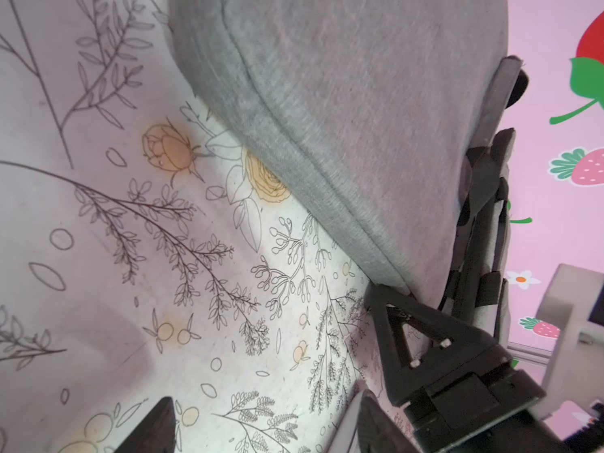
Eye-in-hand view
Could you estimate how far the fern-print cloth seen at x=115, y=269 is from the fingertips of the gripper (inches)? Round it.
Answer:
~3in
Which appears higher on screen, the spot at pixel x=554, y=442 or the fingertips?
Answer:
the fingertips
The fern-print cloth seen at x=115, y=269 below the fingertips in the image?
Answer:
no
